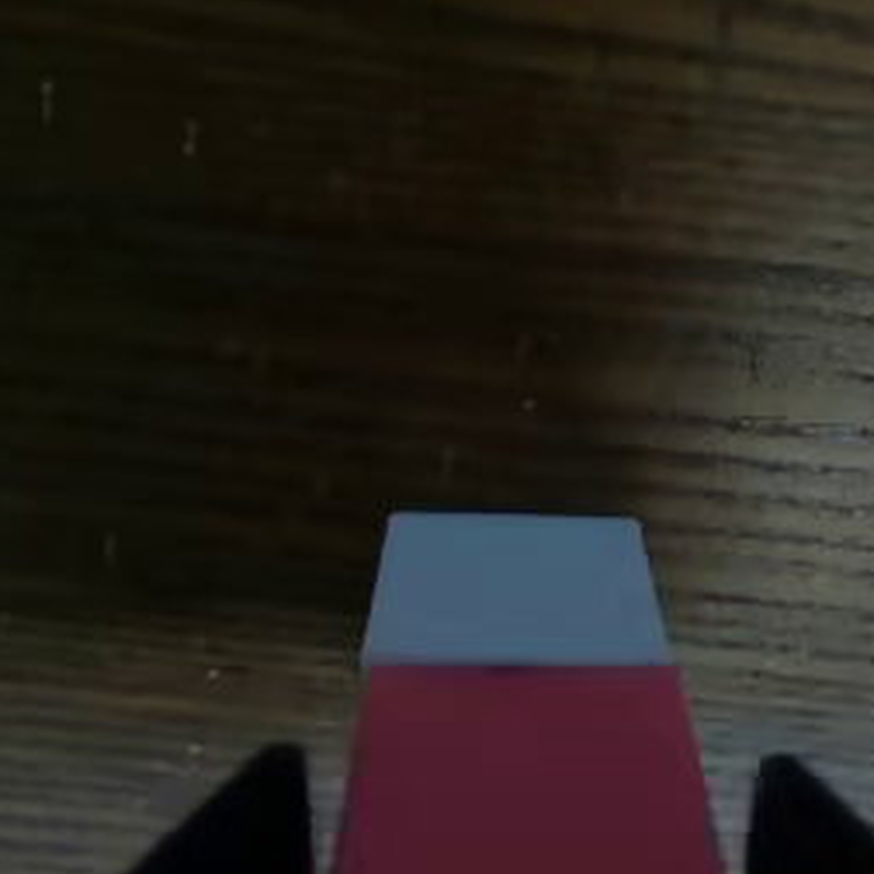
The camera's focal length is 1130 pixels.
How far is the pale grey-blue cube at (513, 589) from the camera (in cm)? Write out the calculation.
Actual size ≈ 2.5 cm
Opposite edges: (376, 589), (653, 589)
Size in the image = 653 - 376 = 277 px
Distance from the camera = focal length · actual size / size in the image = 1130 · 2.5 / 277 = 10.2 cm
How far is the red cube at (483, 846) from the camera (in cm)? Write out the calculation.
Actual size ≈ 2.4 cm
Opposite edges: (338, 846), (716, 846)
Size in the image = 716 - 338 = 378 px
Distance from the camera = focal length · actual size / size in the image = 1130 · 2.4 / 378 = 7.2 cm
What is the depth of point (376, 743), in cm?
7.9
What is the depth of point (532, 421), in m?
0.114
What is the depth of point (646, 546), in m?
0.119
